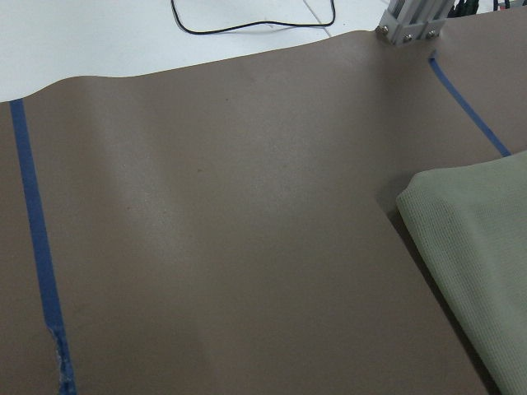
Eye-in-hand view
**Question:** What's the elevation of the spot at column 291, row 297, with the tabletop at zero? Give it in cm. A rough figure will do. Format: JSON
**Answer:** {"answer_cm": 0}

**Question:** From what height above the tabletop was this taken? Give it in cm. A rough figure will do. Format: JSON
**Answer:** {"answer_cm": 26}

